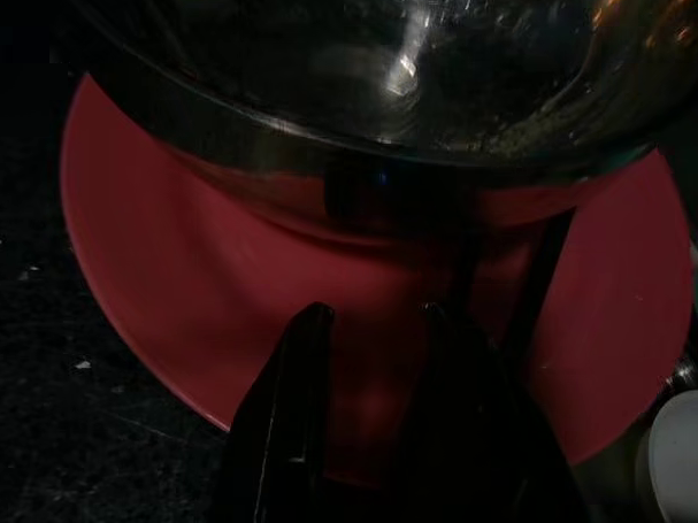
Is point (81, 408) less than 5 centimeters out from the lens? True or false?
false
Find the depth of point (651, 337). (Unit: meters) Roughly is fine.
roughly 0.14 meters
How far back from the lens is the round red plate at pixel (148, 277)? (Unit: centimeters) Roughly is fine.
roughly 13 centimeters
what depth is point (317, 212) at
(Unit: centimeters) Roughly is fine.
roughly 9 centimeters
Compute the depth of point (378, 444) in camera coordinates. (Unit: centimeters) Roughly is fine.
roughly 11 centimeters
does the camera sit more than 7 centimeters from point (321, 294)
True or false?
true
